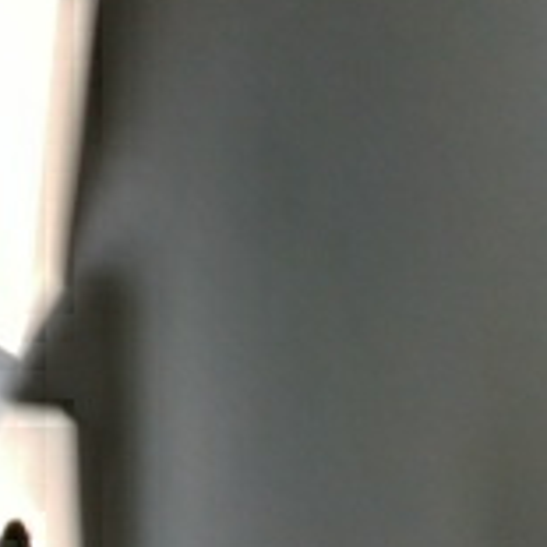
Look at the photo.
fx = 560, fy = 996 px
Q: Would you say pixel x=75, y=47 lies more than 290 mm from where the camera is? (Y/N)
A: N
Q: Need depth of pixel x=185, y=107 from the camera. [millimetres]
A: I'd estimate 155 mm.
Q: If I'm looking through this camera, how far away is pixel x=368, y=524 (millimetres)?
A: Maybe 174 mm.
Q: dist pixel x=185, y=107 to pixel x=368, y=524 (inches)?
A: About 3.6 in.
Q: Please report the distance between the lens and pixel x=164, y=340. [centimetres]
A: I'd say 16.6 cm.
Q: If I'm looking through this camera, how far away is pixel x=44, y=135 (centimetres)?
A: 12.8 cm from the camera.
